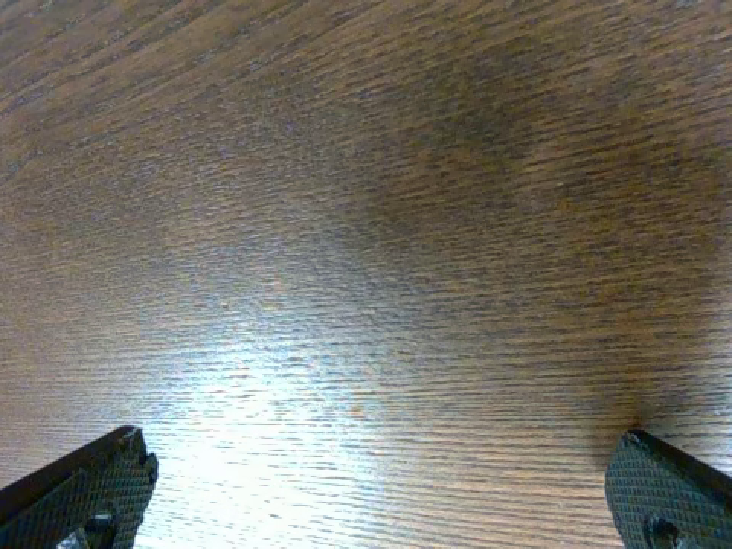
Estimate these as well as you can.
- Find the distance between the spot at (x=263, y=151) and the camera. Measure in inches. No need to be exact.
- 4 inches
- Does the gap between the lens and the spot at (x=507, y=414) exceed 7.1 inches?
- No
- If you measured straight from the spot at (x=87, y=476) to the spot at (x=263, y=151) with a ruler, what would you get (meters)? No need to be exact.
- 0.07 meters
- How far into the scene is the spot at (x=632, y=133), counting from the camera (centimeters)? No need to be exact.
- 8 centimeters
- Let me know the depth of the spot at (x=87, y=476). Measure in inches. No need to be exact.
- 3 inches
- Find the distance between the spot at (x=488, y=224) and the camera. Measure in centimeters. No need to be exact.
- 9 centimeters
